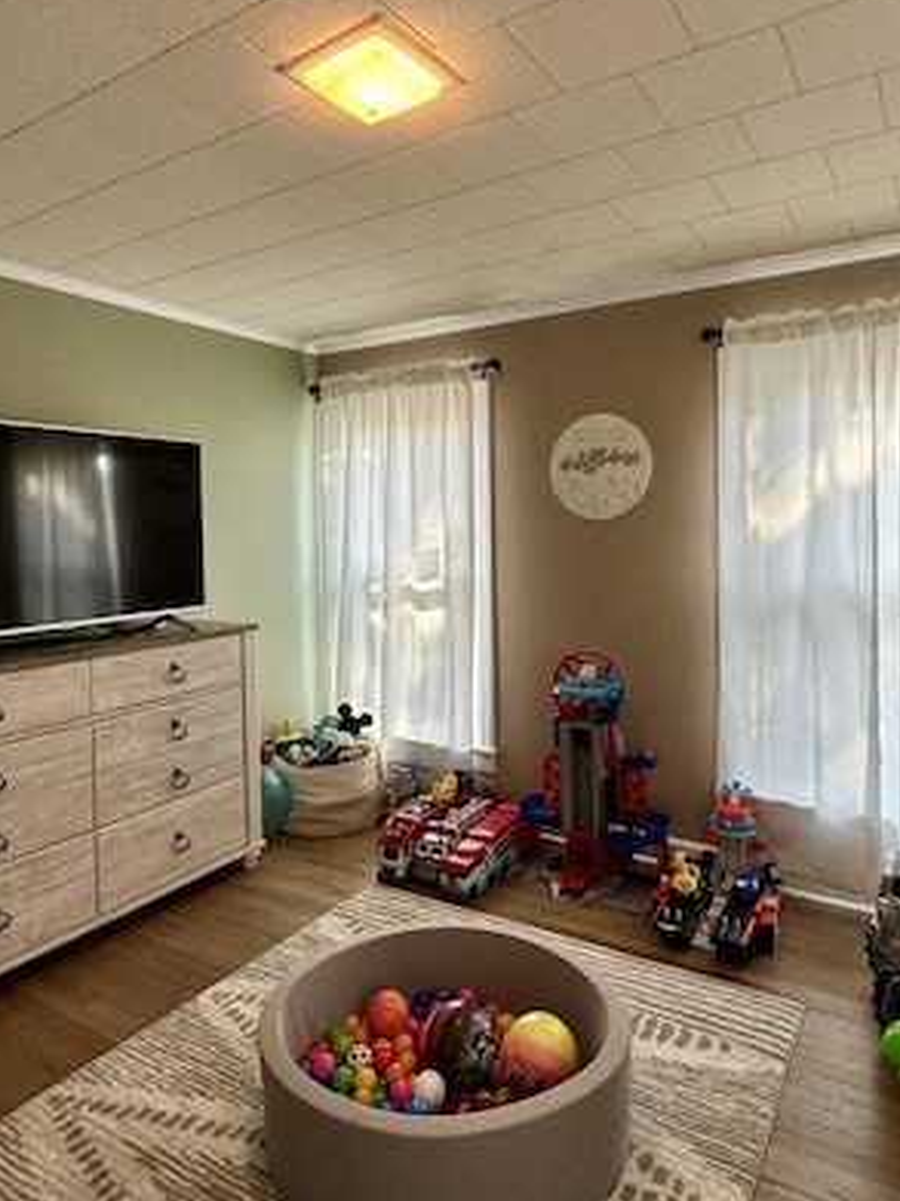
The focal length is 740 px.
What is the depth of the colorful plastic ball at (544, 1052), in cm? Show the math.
Edges: (535, 1009), (535, 1094)
Real size: about 19.0 cm
Size in pixels = 1094 - 1009 = 85 px
Depth = focal length * real size / size in pixels = 740 * 19.0 / 85 = 165.4 cm
